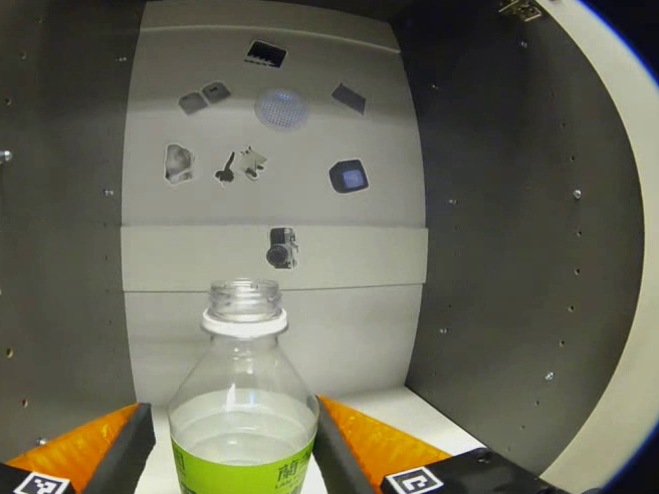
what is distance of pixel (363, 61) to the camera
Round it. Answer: 36 centimeters.
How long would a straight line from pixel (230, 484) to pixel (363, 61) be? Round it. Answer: 47 centimeters.
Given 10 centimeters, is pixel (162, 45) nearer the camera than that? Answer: No.
